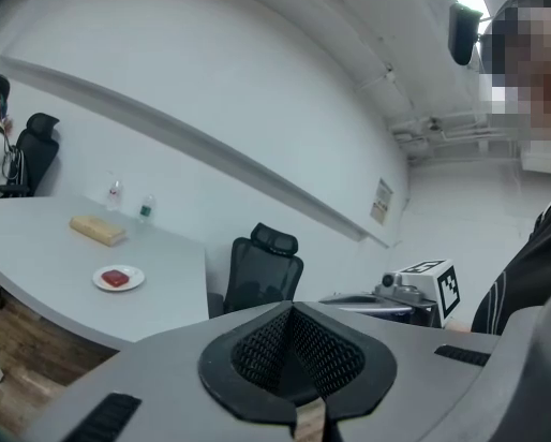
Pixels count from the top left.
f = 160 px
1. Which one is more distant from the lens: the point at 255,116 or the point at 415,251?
The point at 415,251, by depth.
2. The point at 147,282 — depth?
16.9 inches.
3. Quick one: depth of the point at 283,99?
Its depth is about 45.2 inches.
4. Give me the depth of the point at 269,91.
43.0 inches.
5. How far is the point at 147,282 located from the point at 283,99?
approx 57.6 inches
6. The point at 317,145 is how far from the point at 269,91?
Just about 23.8 inches.
